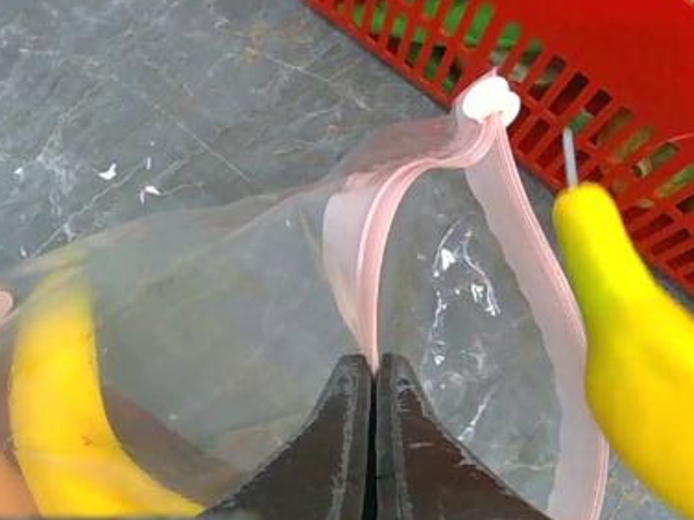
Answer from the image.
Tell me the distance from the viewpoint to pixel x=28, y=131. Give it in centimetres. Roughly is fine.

Roughly 45 cm.

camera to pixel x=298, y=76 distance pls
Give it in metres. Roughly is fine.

Roughly 0.51 m.

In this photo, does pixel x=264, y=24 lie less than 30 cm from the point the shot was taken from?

No.

